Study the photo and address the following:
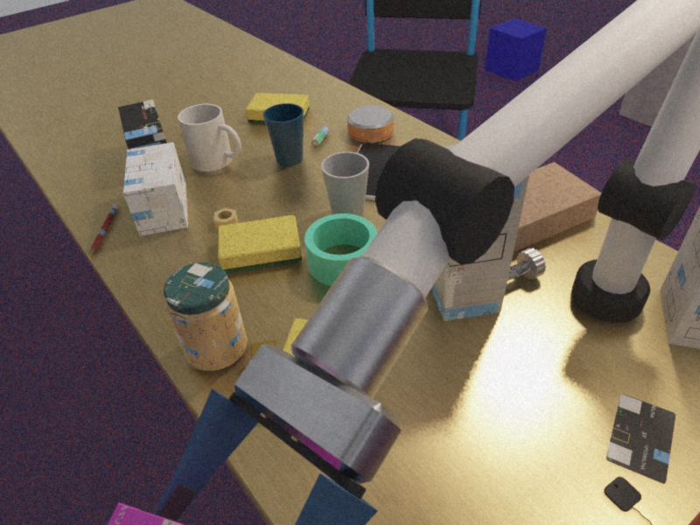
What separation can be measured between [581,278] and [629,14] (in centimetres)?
34.4

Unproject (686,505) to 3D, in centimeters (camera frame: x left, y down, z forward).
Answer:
(-30.8, 22.2, 50.5)

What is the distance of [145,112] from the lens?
0.956 metres

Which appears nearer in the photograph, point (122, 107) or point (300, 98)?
point (122, 107)

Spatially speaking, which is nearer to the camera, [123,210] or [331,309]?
[331,309]

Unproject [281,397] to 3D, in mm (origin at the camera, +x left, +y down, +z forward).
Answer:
(41, 81, 332)

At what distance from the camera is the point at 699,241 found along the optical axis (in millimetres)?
596

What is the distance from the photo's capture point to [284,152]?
93.3 cm

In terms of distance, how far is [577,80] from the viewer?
384mm

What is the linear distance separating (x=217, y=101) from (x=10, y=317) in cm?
118.6

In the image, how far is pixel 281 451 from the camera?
56.2cm

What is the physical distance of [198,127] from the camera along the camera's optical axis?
89.8 cm

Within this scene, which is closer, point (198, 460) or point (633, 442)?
point (198, 460)

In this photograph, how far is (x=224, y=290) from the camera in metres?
0.583

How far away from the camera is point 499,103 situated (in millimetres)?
2739

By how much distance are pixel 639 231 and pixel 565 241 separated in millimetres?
190

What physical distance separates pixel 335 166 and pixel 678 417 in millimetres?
533
